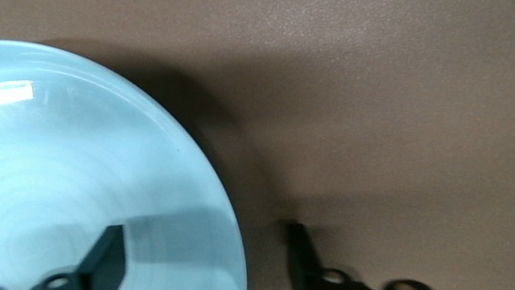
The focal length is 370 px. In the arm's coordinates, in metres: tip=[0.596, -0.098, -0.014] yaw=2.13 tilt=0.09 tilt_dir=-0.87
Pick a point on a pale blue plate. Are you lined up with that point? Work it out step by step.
Pale blue plate: pixel (48, 150)
Where the gripper would land: (205, 238)
Offset right in the image ~ -0.066 m
Offset up in the image ~ 0.042 m
Image right, in the arm's axes = (cos(yaw), sin(yaw)) = (cos(2.13), sin(2.13)) = (-0.531, 0.848)
Image up, in the arm's axes = (-sin(yaw), cos(yaw)) = (-0.848, -0.531)
Move = offset right * image right + offset up * image up = -0.066 * (-0.531, 0.848) + 0.042 * (-0.848, -0.531) = (-0.001, -0.078) m
New position = tip + move = (0.596, -0.098) + (-0.001, -0.078) = (0.595, -0.176) m
Distance to move = sqrt((-0.001)**2 + (-0.078)**2) = 0.078 m
Lined up (within 0.02 m)? 0.078 >= 0.02, so no
